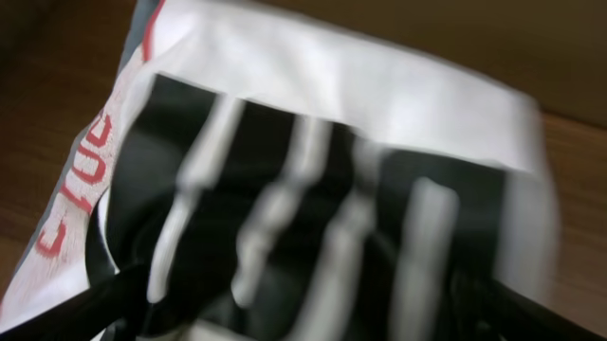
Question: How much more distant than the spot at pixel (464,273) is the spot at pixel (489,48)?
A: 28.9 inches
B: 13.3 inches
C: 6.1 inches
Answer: C

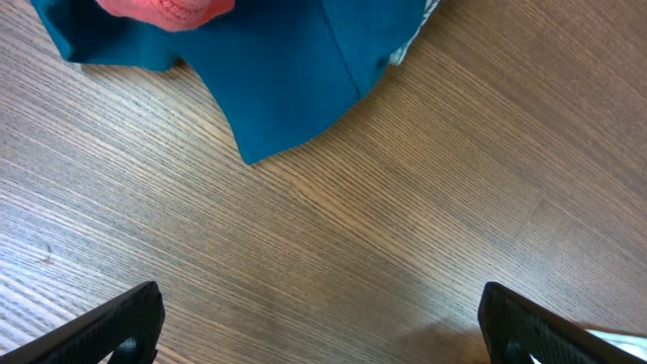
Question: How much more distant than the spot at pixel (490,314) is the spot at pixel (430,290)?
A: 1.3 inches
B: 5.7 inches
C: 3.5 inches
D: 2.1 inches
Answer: B

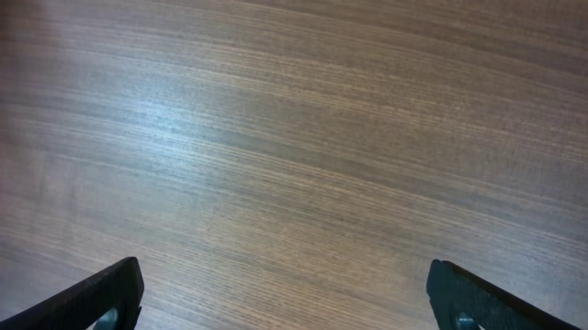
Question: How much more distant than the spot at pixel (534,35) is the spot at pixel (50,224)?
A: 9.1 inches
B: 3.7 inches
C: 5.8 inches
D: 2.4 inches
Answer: D

